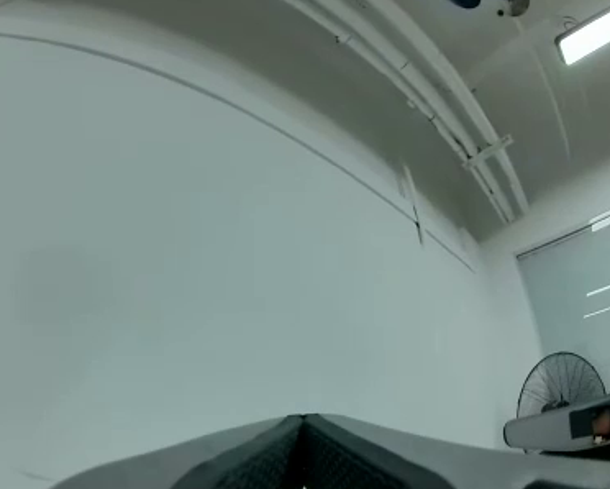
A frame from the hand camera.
Q: which of the point at (x=194, y=383) and the point at (x=466, y=412) does the camera see from farther away
A: point at (x=466, y=412)
Q: Can you tell how far the point at (x=163, y=409) is from the camera? I need it in cm. Number only.
A: 34.9
Q: How far does the point at (x=363, y=191) lie from the point of view of this shot? I need it in cm. Number only.
A: 111.7
Q: Let me know the depth of the point at (x=87, y=335). I need it in cm. Number only.
A: 33.3
Q: How much extra depth does the point at (x=276, y=130) have over the point at (x=333, y=363)? I need it in cm. Number only.
A: 32.1
Q: I'd like to know the distance between the point at (x=163, y=409) and the point at (x=333, y=363). I need it in cm. Number only.
A: 43.4
Q: Between the point at (x=276, y=130) and the point at (x=363, y=191), how far is it? I need it in cm. Number only.
A: 45.4
